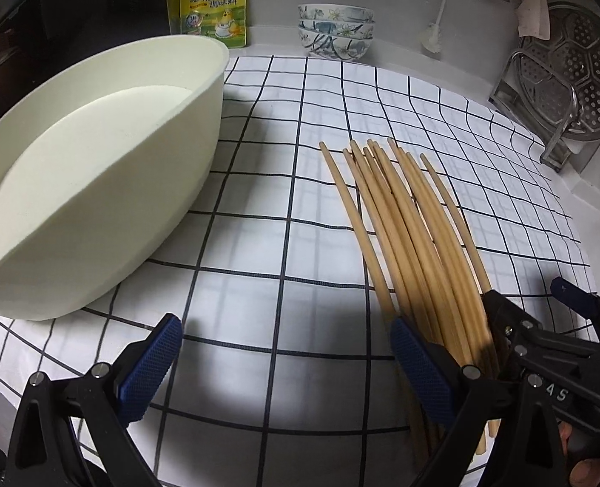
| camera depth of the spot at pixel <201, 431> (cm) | 8.9 |
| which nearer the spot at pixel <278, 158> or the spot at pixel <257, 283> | spot at pixel <257, 283> |
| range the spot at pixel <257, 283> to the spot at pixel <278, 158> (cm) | 10.3 |
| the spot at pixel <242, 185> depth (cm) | 17.3 |
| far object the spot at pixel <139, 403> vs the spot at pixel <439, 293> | spot at pixel <439, 293> |
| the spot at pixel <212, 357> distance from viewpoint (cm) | 11.1 |
